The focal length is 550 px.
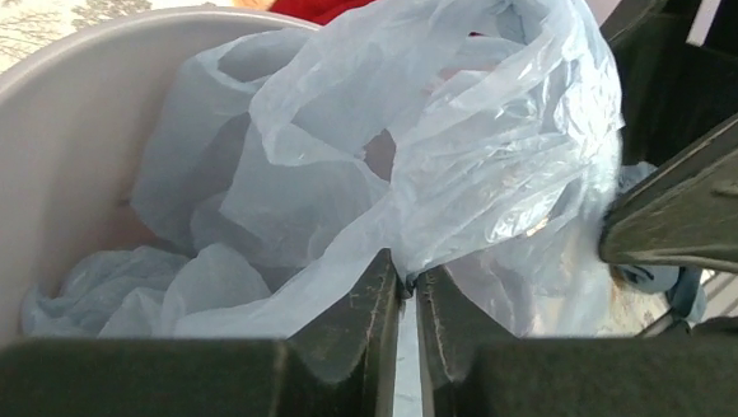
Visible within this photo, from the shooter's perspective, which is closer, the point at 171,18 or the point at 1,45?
the point at 171,18

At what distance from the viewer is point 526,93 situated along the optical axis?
124mm

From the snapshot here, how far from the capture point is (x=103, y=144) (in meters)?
0.263

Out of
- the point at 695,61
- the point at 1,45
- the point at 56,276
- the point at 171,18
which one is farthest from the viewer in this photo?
the point at 1,45

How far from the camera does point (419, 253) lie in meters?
0.129

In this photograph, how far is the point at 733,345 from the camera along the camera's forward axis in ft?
0.108

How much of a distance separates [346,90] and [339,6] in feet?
1.589

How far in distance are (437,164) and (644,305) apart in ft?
2.111

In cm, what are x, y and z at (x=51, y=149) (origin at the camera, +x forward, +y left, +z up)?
(23.3, 12.9, 2.5)

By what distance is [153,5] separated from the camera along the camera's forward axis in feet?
1.805

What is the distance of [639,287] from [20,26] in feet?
2.327

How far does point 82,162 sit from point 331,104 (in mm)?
141

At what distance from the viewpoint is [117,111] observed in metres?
0.255

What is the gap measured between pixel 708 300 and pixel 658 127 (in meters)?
0.636

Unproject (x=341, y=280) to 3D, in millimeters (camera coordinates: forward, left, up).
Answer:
(150, 7, -19)

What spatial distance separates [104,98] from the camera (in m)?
0.243

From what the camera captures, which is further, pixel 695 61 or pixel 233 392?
pixel 695 61

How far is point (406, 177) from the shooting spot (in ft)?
0.431

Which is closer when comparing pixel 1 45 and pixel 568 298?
pixel 568 298

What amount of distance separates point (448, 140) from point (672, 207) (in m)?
0.062

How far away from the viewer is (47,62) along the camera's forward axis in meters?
0.208

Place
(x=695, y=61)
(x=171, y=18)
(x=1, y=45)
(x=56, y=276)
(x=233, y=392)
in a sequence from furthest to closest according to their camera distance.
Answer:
(x=1, y=45)
(x=56, y=276)
(x=171, y=18)
(x=695, y=61)
(x=233, y=392)

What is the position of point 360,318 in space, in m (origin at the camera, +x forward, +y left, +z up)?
(0.094, 0.001, -0.019)
